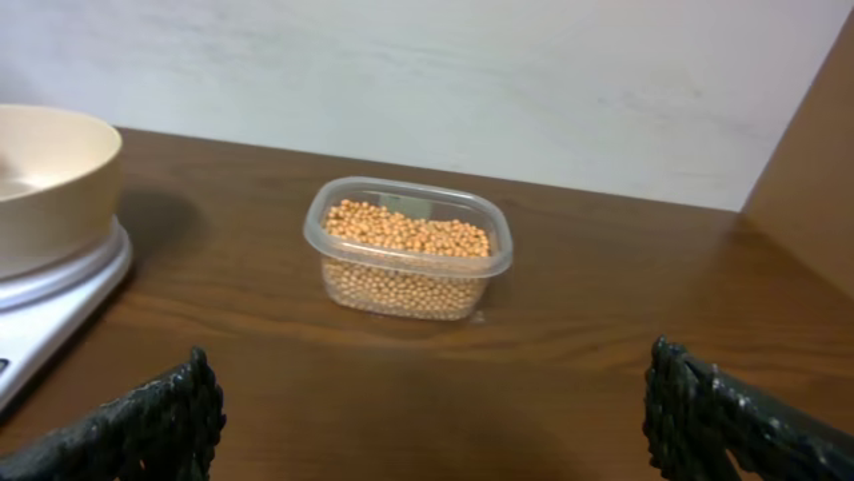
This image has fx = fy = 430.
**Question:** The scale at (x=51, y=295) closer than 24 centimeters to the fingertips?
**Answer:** No.

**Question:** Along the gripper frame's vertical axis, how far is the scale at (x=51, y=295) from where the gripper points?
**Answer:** Down by 7.9 centimeters.

